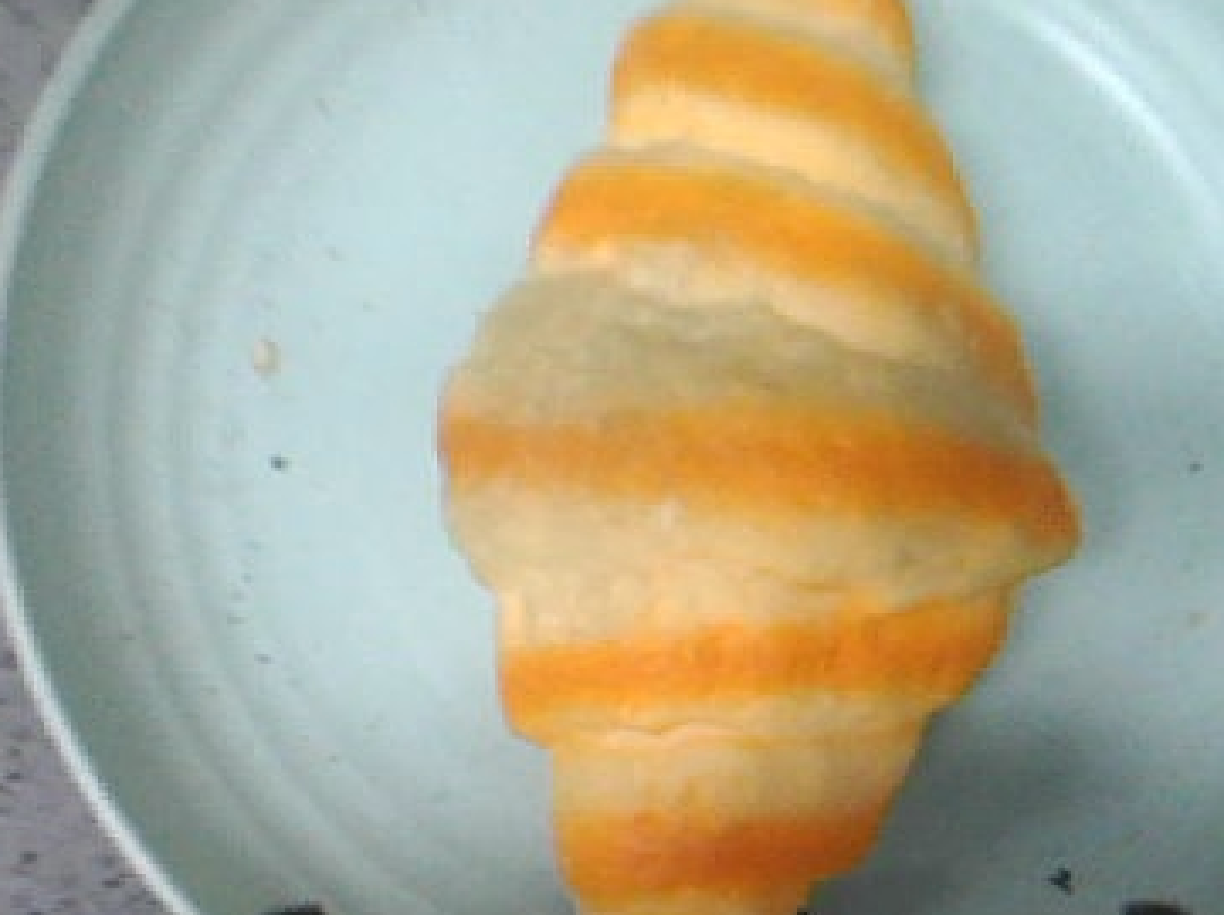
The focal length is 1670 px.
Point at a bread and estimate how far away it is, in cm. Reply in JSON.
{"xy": [754, 486], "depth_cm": 19.5}
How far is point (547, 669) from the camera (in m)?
0.206
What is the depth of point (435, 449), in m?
0.236
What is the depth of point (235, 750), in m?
0.221
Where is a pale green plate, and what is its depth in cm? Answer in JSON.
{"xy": [310, 123], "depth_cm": 23.9}
